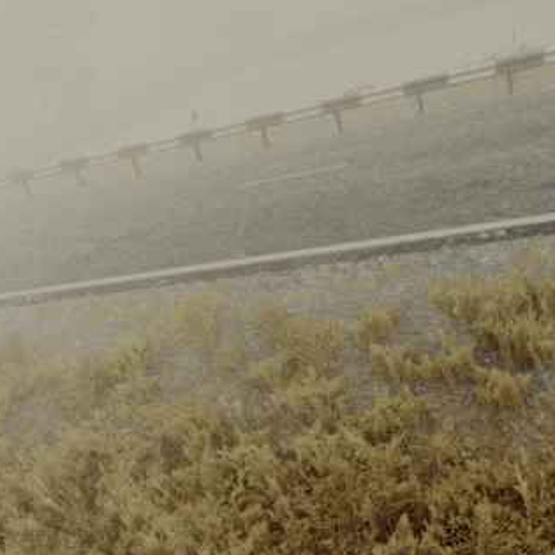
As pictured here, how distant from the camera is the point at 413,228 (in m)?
7.90

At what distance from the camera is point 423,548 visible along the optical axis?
343 centimetres

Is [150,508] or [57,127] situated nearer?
[150,508]

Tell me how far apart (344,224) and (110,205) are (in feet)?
23.3

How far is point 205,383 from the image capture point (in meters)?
6.05

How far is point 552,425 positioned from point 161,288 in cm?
606

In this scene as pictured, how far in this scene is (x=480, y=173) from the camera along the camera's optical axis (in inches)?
350

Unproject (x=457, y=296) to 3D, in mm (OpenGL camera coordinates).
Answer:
(1808, -219, -5644)

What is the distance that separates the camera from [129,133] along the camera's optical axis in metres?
30.0

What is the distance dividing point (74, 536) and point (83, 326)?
4416 millimetres

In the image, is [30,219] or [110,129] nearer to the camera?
[30,219]

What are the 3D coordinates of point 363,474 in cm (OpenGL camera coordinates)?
(63, -143, -391)

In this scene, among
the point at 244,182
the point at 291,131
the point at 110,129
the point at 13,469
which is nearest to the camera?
the point at 13,469

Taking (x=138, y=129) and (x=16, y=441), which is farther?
(x=138, y=129)

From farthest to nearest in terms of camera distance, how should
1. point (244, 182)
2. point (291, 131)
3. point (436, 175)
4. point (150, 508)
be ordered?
point (291, 131) → point (244, 182) → point (436, 175) → point (150, 508)

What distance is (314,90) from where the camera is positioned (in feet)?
90.1

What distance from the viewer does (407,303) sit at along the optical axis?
6.43 meters

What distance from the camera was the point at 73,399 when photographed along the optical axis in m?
6.14

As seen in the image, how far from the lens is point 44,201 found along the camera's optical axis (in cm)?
1661

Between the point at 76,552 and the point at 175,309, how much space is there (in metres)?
2.85

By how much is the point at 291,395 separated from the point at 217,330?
266cm

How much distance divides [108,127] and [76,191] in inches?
683

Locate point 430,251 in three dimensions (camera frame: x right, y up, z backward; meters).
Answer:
(2.00, 0.31, -7.41)
